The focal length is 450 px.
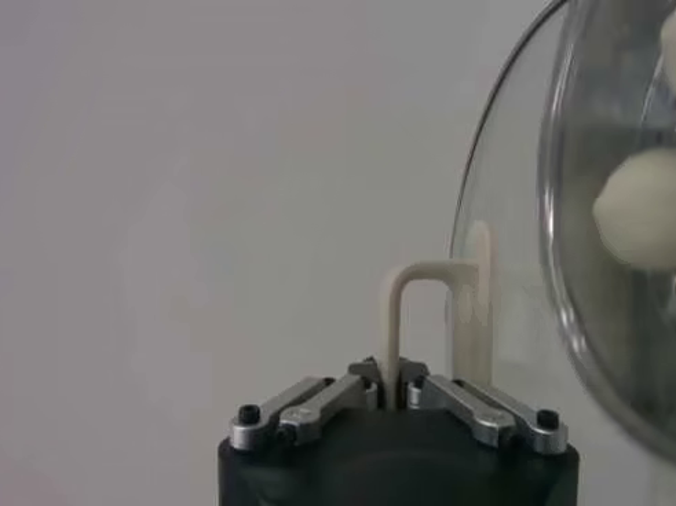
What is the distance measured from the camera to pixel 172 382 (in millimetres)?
523

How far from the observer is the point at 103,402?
529 mm

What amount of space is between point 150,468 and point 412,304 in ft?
1.141

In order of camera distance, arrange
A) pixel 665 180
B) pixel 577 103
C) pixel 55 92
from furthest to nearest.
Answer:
pixel 55 92
pixel 577 103
pixel 665 180

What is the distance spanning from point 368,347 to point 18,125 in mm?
471

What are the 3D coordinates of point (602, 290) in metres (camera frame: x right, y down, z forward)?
(0.178, 0.025, 0.292)

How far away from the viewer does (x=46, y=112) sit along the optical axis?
0.536 meters

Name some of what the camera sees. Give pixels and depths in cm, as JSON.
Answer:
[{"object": "steamed baozi", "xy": [651, 208], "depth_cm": 26.9}, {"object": "cover", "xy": [518, 208], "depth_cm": 50.0}]

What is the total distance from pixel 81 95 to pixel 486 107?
0.463 m

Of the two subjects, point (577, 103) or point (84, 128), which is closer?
point (577, 103)

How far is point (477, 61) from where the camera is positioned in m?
0.513

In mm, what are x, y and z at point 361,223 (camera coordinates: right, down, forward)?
(27, -33, 514)

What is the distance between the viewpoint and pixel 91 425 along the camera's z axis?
0.529 m

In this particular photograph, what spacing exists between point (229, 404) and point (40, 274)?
0.261m

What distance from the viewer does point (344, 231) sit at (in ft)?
1.688

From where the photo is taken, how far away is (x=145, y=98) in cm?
53.2

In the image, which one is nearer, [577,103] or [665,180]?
[665,180]

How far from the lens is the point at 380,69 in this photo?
51.8cm
